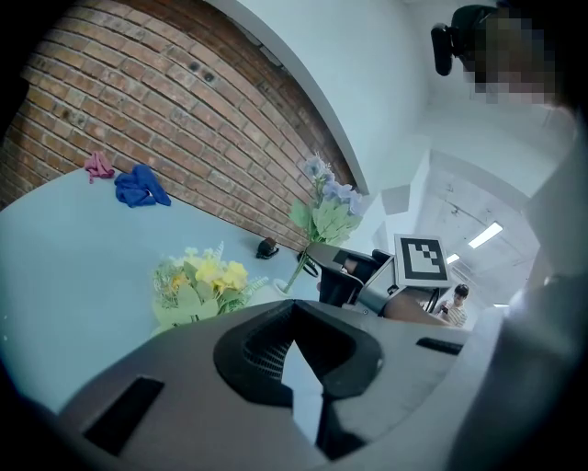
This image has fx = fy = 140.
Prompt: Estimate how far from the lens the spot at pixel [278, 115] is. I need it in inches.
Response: About 18.9 inches.

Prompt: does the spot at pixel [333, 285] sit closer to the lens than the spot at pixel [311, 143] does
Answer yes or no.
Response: Yes

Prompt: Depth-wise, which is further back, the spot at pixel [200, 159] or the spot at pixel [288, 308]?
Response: The spot at pixel [200, 159] is further.

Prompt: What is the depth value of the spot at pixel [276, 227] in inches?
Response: 31.2 inches from the camera.

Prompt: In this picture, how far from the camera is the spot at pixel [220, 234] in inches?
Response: Close to 18.9 inches.

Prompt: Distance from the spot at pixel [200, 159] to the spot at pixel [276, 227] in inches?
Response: The distance is about 19.8 inches.

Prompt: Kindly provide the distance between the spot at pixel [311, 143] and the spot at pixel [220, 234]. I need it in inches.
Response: It's about 23.9 inches.

